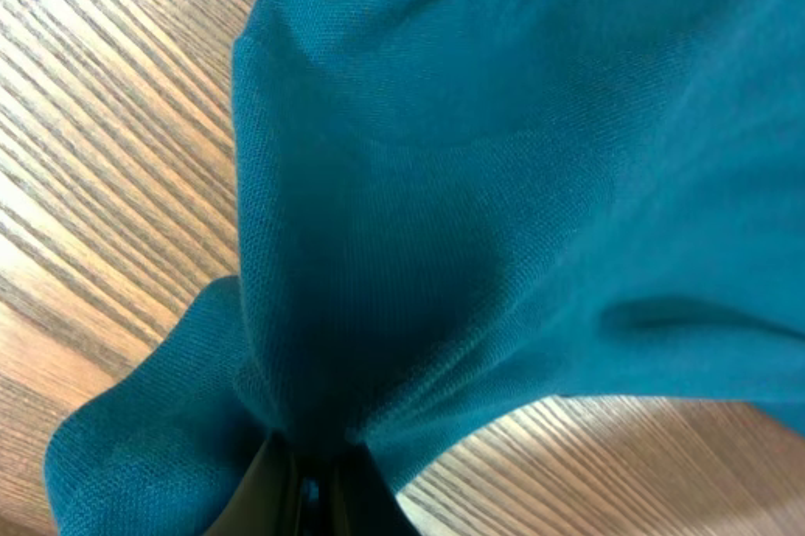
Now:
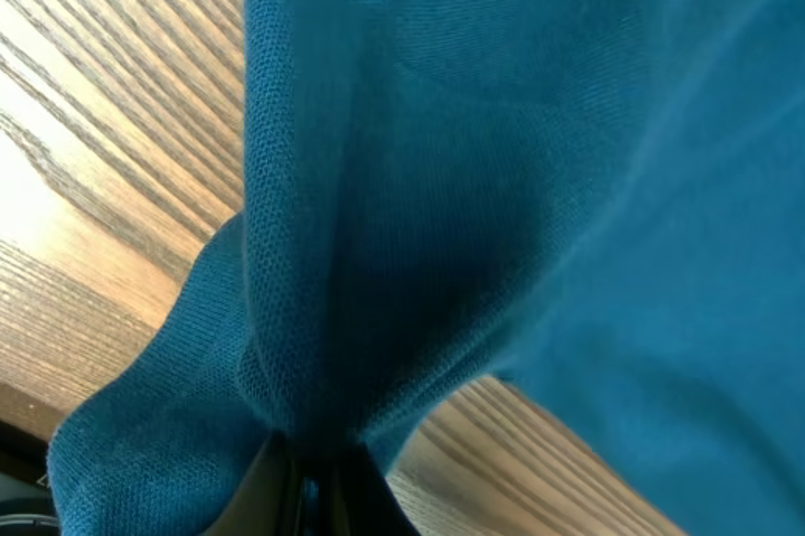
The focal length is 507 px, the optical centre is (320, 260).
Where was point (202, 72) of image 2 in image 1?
[136, 186]
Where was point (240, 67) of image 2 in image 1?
[170, 181]
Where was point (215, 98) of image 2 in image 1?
[148, 209]
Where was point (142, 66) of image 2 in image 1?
[79, 182]
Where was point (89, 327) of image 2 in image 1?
[24, 424]
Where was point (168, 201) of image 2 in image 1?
[104, 301]
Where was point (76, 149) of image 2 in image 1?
[15, 257]
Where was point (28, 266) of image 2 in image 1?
out of view
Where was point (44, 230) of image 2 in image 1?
out of view
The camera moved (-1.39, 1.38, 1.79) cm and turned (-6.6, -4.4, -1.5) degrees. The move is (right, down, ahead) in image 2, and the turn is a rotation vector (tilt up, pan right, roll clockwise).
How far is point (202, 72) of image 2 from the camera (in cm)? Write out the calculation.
Same point in image 1: (136, 186)
Lens distortion: small
With the camera's turn undone = (136, 186) rotated by (6.6, 4.4, 1.5) degrees = (178, 123)
Parallax in y = 123 − 72 = 51 px
Pixels from centre = 123 − 260 = -137 px
Depth = (focal length × move down − pixels from centre × move ahead) / parallax = (507 × 1.38 − (-137) × 1.79) / 51 = (699.66 − (-245.23)) / 51 = 944.89 / 51 = 18.5 cm
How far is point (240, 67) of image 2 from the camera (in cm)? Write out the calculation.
Same point in image 1: (170, 181)
Lens distortion: small
With the camera's turn undone = (170, 181) rotated by (6.6, 4.4, 1.5) degrees = (211, 119)
Parallax in y = 119 − 67 = 52 px
Pixels from centre = 119 − 260 = -141 px
Depth = (focal length × move down − pixels from centre × move ahead) / parallax = (507 × 1.38 − (-141) × 1.79) / 52 = (699.66 − (-252.39)) / 52 = 952.05 / 52 = 18.3 cm
